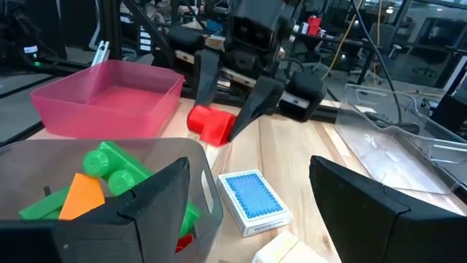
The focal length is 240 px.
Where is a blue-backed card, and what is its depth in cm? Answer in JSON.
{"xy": [252, 196], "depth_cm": 31.9}
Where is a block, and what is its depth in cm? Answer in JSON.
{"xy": [211, 125], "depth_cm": 23.4}
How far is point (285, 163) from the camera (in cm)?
42.6
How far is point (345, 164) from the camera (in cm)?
45.2
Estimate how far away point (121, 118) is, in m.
0.358
